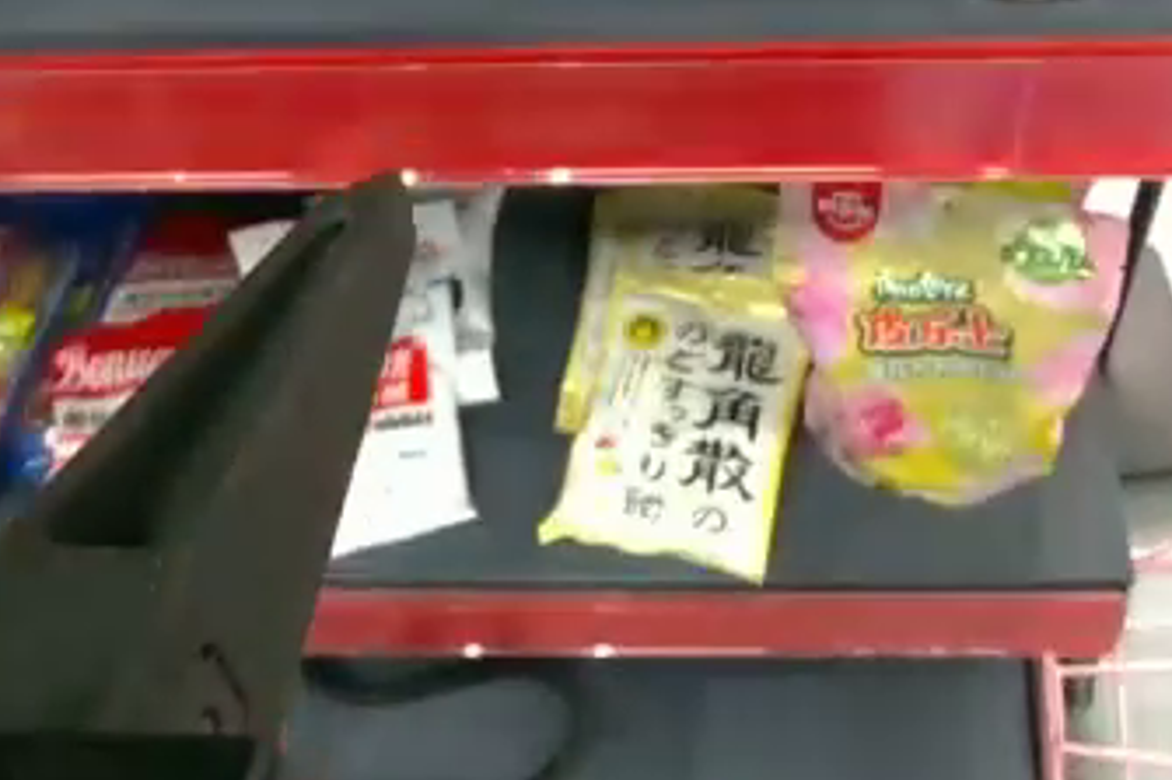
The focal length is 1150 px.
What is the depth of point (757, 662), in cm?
100.1
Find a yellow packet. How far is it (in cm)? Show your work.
Location: (673, 480)
Edge pixels: (652, 555), (706, 280)
Size in pixels = √((706 − 652)² + (555 − 280)²) = 280 px
Real size ≈ 18.0 cm
Distance from the camera = focal length × real size / size in pixels = 1150 × 18.0 / 280 = 73.9 cm
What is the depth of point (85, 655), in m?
0.069
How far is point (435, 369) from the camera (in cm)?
69.3
